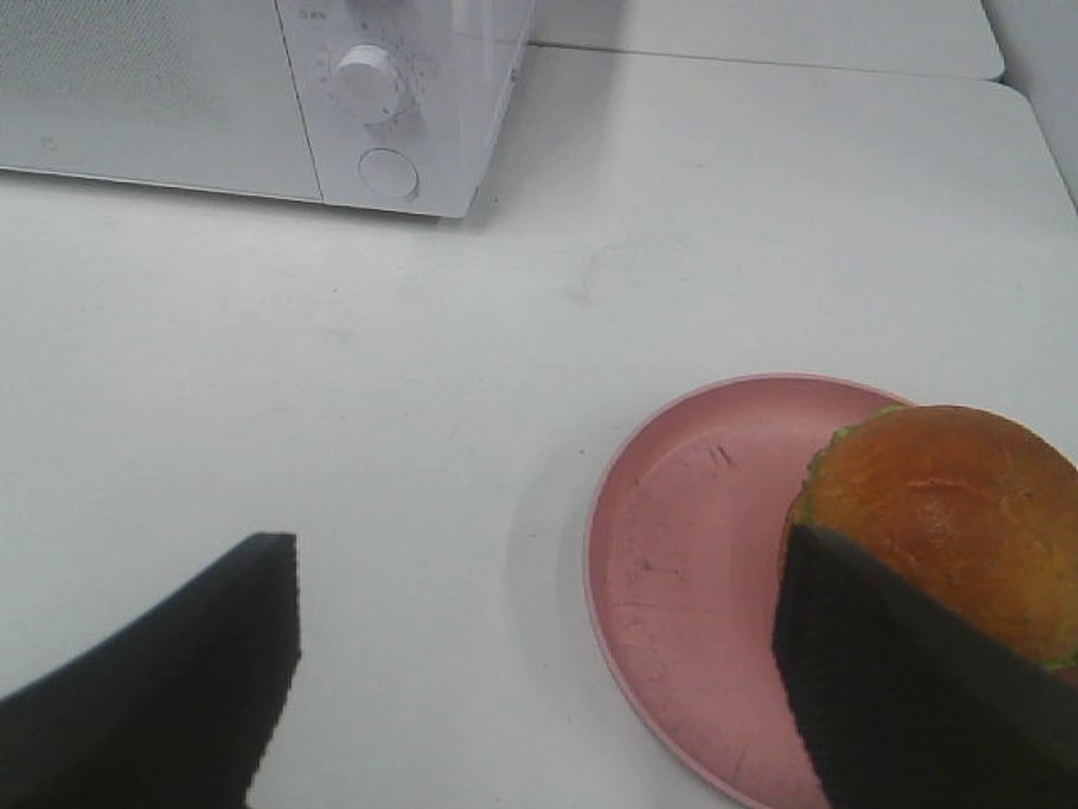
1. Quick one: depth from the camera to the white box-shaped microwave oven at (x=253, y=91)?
~47.5 centimeters
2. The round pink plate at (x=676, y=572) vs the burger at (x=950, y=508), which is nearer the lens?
the burger
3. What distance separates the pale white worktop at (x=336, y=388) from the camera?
~45.4 centimeters
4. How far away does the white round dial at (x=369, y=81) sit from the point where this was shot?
~43.9 centimeters
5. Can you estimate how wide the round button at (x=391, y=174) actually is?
~3.5 centimeters
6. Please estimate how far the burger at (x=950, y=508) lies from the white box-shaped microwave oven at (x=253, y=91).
~40.8 centimeters
